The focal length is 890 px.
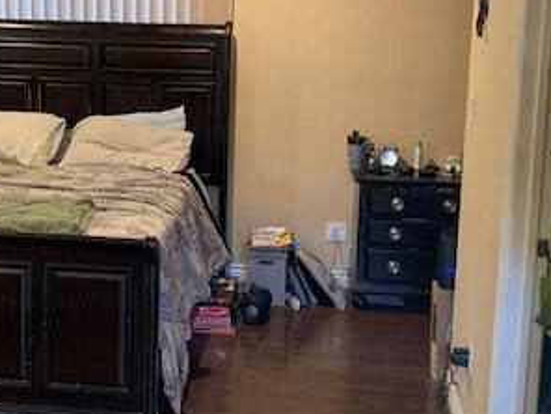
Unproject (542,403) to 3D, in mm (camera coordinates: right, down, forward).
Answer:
(937, 689, 3250)

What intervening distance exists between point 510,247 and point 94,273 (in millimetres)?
1405

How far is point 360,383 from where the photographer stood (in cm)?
397

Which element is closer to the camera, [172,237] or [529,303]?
[529,303]

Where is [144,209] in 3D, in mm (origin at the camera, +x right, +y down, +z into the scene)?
(-549, 11, 3679)

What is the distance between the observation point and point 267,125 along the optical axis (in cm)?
516

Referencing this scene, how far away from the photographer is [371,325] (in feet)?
15.6

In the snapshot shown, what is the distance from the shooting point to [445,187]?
4.82m

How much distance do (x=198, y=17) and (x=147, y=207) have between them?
5.49 feet

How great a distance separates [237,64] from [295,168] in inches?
27.4

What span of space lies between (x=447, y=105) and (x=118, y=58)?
189 centimetres

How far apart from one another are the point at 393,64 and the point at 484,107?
1.88 m

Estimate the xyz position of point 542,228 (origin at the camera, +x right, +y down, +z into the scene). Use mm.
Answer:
(808, 62, 2770)

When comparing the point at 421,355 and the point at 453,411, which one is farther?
the point at 421,355

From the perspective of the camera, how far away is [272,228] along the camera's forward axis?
5231 millimetres

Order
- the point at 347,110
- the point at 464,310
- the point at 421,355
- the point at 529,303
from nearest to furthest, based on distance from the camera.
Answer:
the point at 529,303
the point at 464,310
the point at 421,355
the point at 347,110

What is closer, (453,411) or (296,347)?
(453,411)

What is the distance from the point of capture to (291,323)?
4743 millimetres

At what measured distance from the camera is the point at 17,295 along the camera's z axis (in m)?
3.15

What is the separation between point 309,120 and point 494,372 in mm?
2497

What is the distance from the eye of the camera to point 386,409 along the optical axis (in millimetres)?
3715

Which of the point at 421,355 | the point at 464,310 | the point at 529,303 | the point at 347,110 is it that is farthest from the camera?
the point at 347,110

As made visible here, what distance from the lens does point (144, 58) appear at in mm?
4924
